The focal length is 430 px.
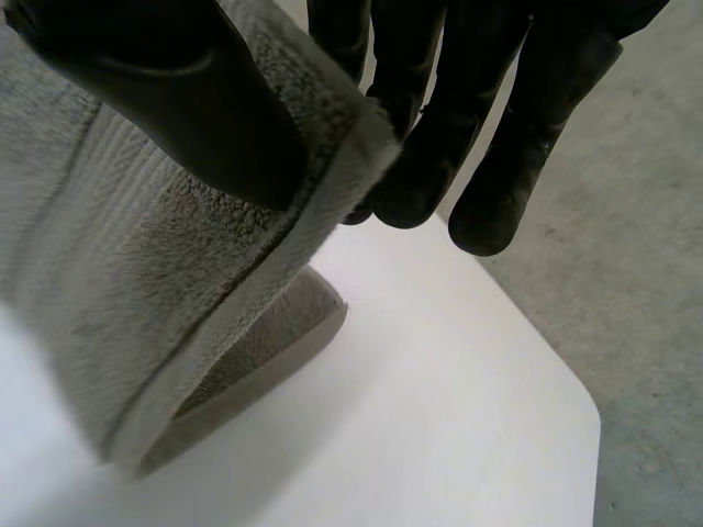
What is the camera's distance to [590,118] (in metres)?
0.536

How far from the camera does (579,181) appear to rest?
0.560m

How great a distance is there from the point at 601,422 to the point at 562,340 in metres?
0.129

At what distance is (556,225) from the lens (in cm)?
58.8

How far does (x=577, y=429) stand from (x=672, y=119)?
1.261 feet

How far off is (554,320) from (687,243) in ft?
0.611

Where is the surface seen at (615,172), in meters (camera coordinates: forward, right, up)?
(0.536, 0.335, 0.109)

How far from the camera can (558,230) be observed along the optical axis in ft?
1.929

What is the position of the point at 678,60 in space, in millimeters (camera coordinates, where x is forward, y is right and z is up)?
(480, 370, 223)

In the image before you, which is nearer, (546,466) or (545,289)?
(546,466)

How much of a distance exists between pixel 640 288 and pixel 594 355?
113 mm

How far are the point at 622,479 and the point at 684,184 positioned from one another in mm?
422

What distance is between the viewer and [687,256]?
519 millimetres

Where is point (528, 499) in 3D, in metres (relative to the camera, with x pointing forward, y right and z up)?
(0.399, 0.169, -0.223)

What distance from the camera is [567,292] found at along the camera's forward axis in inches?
23.67

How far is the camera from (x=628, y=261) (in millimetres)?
553

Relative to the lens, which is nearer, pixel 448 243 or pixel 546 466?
pixel 546 466

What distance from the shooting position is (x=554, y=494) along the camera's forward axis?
0.424 meters

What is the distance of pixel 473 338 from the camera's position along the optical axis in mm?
519

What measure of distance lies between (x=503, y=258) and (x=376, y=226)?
0.214 metres
